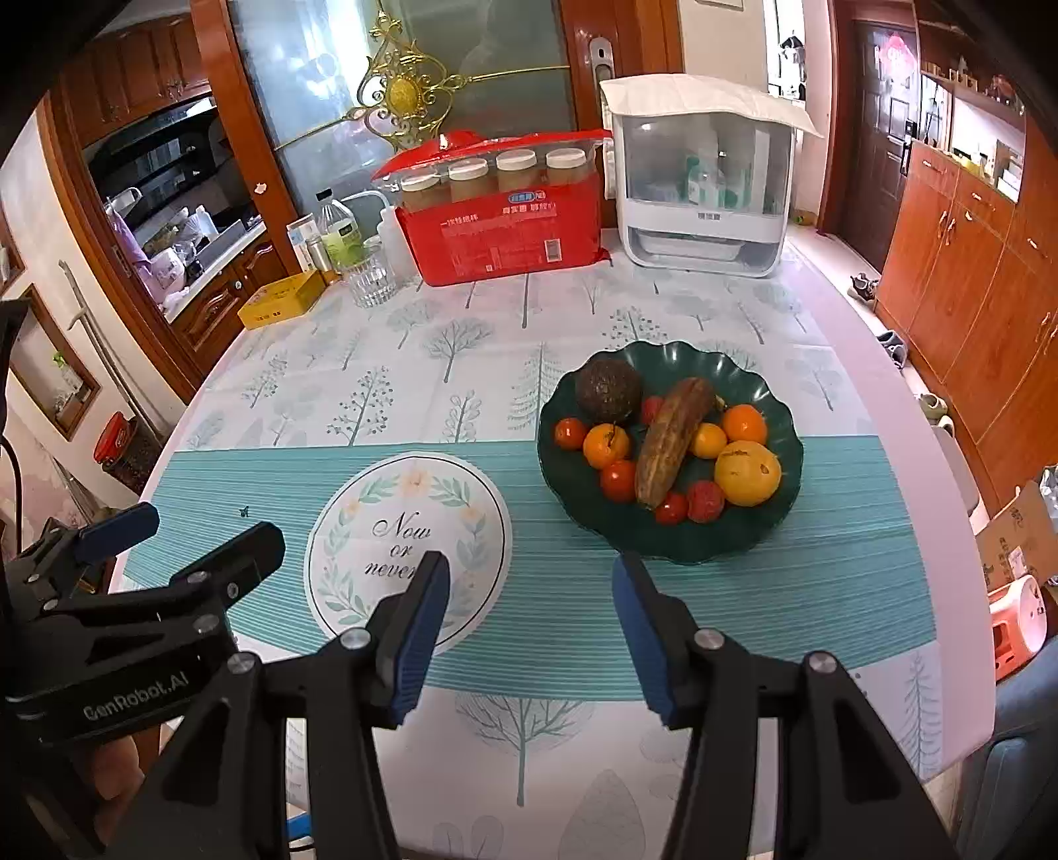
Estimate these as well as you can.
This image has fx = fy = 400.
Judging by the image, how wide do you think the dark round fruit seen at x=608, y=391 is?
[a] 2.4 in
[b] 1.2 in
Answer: a
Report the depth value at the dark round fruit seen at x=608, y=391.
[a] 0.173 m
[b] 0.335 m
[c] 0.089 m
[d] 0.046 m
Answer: b
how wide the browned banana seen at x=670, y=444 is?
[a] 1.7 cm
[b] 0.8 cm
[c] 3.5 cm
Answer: c
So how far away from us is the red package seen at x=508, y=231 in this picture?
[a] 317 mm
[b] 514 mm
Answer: b
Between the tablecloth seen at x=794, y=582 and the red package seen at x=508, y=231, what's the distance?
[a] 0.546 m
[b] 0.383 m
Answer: a
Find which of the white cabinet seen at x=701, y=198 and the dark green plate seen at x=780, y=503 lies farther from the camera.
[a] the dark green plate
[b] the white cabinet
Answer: b
